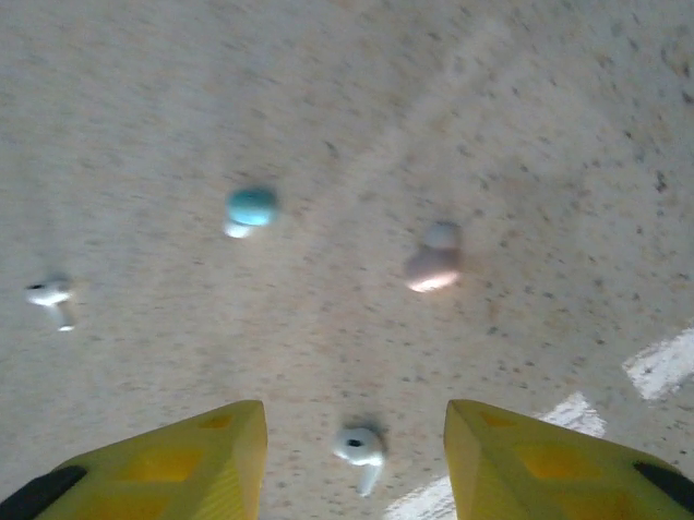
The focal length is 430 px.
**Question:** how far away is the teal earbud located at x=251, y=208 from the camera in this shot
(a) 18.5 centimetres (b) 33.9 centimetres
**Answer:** (a)

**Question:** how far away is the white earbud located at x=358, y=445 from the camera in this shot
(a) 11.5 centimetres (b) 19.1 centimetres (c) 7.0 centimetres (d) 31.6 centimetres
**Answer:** (b)

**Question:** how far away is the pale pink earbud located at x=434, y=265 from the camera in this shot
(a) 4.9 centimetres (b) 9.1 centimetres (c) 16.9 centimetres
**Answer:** (c)

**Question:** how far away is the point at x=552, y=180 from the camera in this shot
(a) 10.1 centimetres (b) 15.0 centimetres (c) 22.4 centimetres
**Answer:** (b)

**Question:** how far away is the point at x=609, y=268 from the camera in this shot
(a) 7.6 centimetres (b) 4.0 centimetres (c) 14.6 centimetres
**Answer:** (c)

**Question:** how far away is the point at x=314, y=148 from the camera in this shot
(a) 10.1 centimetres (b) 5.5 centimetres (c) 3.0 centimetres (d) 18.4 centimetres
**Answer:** (d)

